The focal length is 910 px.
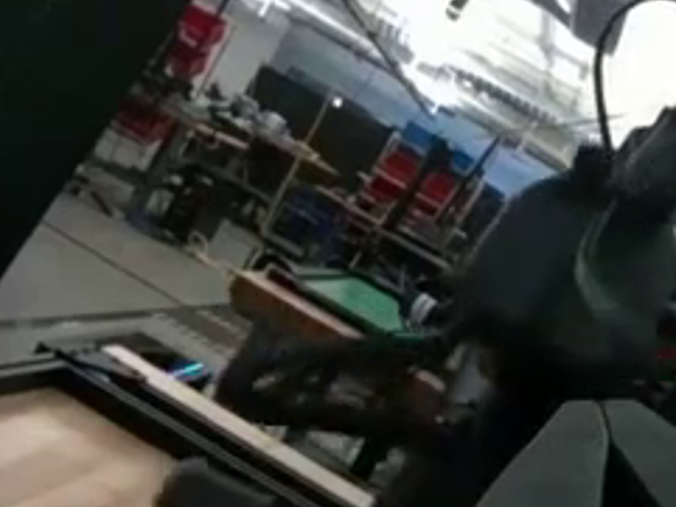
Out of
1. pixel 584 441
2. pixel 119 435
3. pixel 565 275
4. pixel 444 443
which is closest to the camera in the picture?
pixel 584 441

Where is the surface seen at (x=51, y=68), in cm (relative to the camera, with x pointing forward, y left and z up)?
(310.8, 87.0, 57.7)

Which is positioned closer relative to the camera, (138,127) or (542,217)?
(542,217)

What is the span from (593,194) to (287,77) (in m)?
5.799

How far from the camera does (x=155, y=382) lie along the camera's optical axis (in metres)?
0.885

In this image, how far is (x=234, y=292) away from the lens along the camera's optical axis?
1886mm

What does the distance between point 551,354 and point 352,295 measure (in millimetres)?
2018

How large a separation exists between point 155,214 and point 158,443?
5.453 metres

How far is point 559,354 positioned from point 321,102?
18.758 ft

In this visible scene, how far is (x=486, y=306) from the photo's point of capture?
264mm

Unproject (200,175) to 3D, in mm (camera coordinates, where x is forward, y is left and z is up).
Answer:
(6081, 831, 492)

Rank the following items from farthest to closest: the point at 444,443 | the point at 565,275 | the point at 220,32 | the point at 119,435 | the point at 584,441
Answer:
the point at 220,32 > the point at 119,435 > the point at 444,443 > the point at 565,275 > the point at 584,441

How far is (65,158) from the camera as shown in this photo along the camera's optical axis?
3.440 m

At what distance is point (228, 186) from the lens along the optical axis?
6031mm

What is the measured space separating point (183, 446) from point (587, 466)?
28.63 inches

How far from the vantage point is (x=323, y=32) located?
19.360ft

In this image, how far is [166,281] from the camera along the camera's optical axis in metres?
5.377

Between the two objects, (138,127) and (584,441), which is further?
(138,127)

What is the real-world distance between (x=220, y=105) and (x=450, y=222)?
1667 mm

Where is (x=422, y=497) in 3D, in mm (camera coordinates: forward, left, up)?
(296, -28, -80)

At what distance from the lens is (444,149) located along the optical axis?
5.571 metres

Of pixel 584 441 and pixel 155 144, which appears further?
pixel 155 144

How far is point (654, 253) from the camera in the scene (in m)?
0.275
